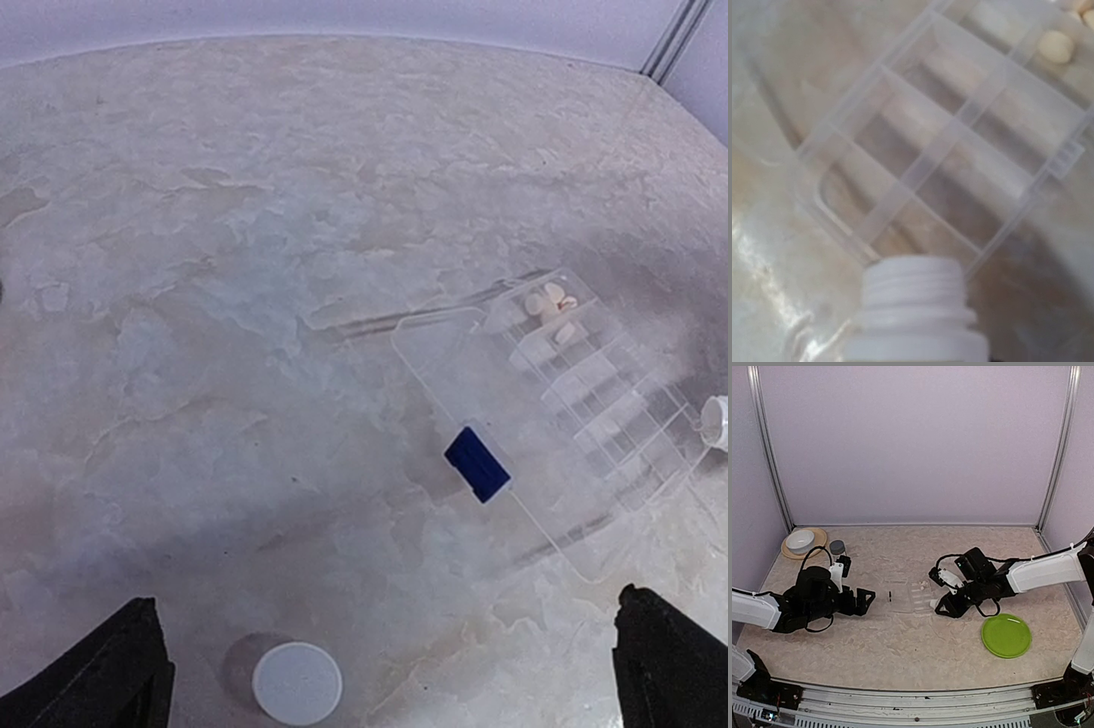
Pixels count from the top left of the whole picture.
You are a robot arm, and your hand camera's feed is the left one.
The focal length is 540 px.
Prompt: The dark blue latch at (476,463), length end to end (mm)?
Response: 27 millimeters.

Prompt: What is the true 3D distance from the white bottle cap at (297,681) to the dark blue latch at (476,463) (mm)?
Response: 101 millimeters.

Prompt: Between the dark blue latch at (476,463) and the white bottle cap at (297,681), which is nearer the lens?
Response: The white bottle cap.

